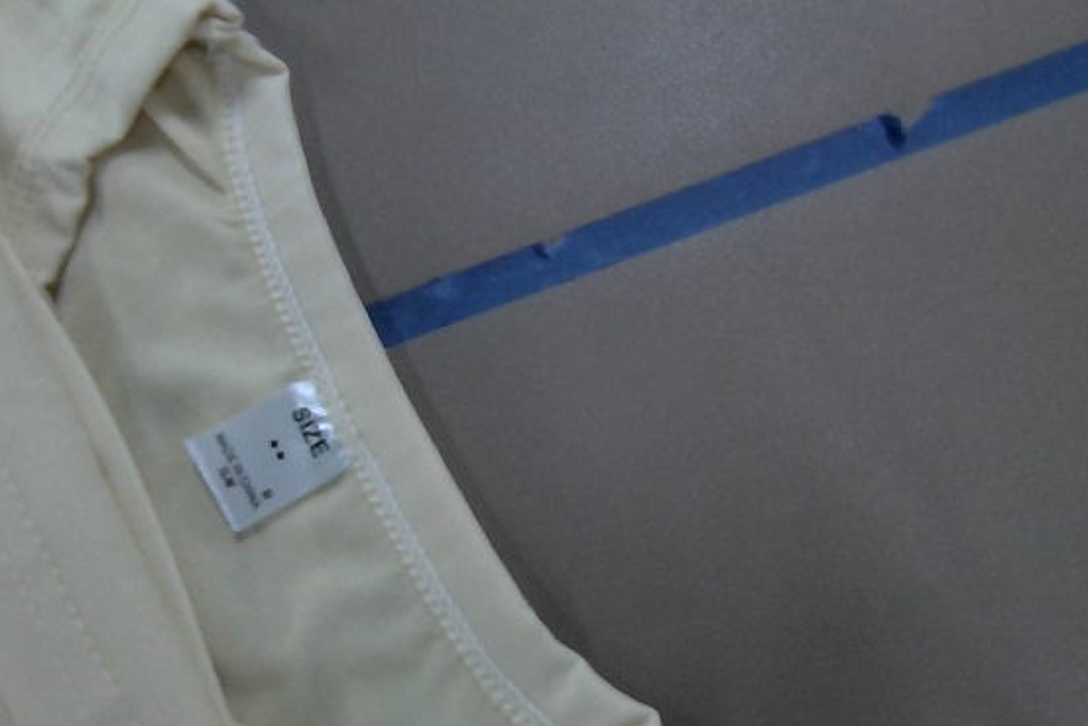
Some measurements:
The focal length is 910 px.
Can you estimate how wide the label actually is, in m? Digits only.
0.027

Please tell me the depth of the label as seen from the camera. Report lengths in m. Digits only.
0.178

